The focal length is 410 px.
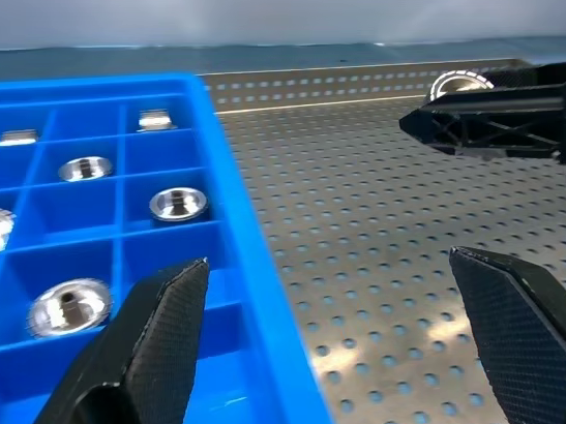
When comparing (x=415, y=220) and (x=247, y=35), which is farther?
(x=247, y=35)

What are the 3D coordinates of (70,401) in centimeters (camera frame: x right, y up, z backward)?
(-3.1, -2.8, -5.9)

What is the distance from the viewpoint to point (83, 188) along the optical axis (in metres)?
0.244

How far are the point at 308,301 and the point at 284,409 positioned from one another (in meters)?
0.143

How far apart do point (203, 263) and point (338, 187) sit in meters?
0.292

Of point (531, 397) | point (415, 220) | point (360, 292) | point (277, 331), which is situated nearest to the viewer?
point (531, 397)

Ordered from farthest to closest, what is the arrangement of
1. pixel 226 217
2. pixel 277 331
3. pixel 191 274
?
pixel 226 217 → pixel 277 331 → pixel 191 274

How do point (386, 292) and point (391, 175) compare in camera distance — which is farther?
point (391, 175)

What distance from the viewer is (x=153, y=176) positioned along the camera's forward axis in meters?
0.254

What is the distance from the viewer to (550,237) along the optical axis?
1.132ft

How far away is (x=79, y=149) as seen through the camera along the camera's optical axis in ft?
0.899

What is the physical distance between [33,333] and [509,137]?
24.6cm

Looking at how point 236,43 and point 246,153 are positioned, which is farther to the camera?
point 236,43

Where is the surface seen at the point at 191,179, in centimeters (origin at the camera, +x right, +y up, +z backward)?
(-5.9, 2.1, -26.8)

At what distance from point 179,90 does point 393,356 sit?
0.260 m

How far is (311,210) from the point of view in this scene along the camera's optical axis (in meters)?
0.355

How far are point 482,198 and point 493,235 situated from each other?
0.053 m

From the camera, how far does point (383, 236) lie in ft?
1.086

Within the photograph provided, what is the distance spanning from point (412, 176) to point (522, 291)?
0.348 meters

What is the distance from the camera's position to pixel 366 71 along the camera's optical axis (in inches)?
20.87

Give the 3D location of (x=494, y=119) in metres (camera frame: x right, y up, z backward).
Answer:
(0.102, 0.045, -0.194)

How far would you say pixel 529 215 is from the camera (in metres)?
0.365

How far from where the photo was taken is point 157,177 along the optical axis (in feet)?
0.837
